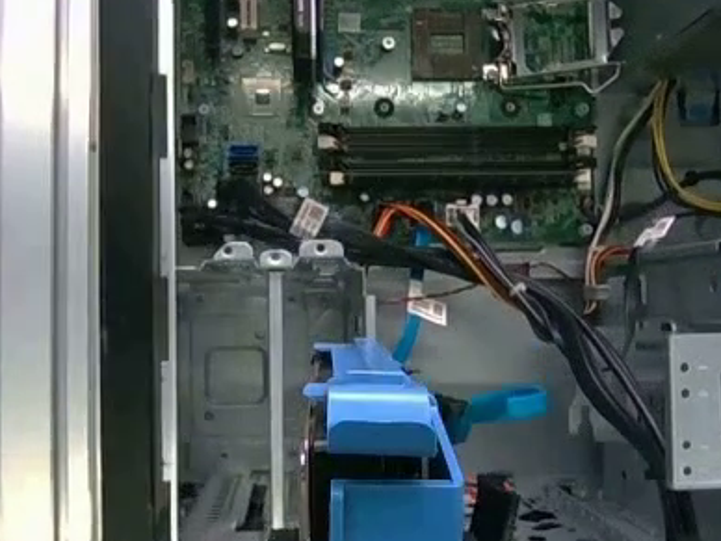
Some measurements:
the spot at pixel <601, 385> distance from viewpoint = 13 inches.
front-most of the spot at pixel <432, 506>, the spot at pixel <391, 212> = The spot at pixel <432, 506>.
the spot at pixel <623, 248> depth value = 16 inches.
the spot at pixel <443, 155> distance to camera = 17 inches.
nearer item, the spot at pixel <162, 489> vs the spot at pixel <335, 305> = The spot at pixel <162, 489>.
